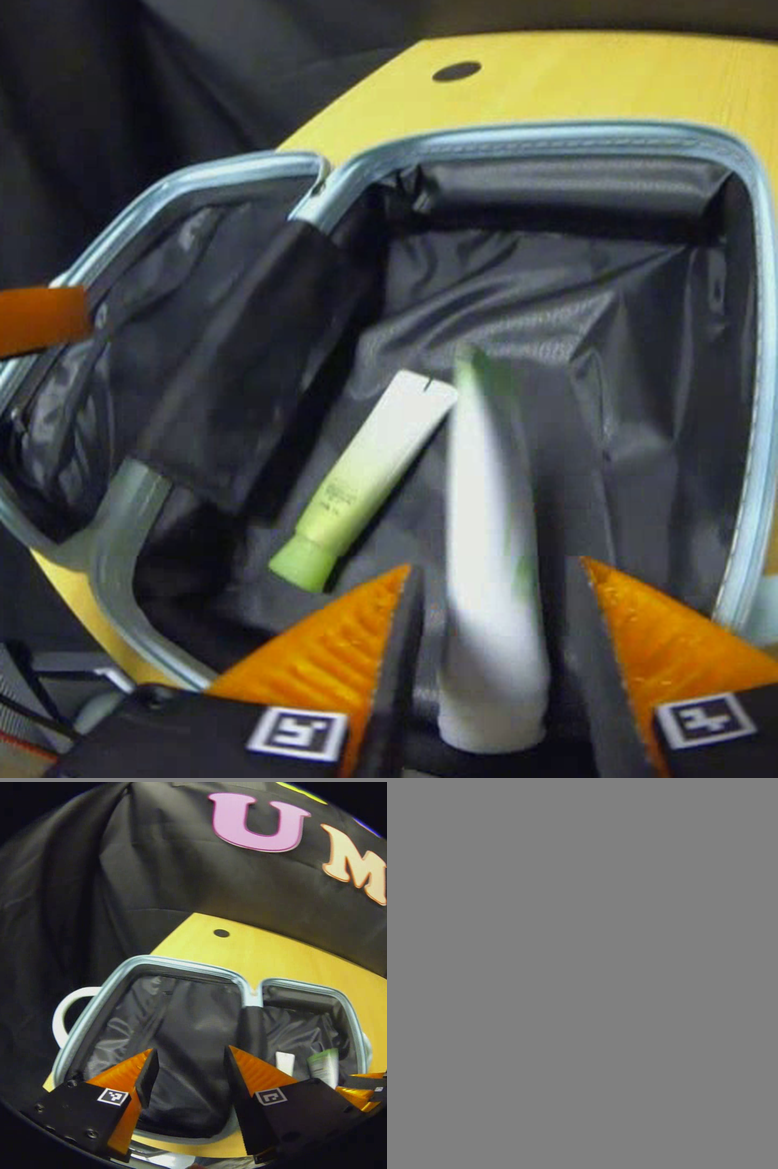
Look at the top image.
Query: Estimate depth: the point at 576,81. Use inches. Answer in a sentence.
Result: The point at 576,81 appears at a camera distance of 15.7 in.
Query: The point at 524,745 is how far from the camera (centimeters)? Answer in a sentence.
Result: From the lens, the point at 524,745 is about 11.3 cm away.
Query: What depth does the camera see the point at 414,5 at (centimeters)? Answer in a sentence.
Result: The distance between the lens and the point at 414,5 is 50.1 cm.
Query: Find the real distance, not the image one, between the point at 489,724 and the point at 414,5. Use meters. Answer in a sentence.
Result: Taking depth into account, the point at 489,724 and the point at 414,5 are 0.743 m apart.
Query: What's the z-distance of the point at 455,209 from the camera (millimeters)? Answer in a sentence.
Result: The camera sees the point at 455,209 at a depth of 298 mm.
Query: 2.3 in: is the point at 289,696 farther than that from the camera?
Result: Yes
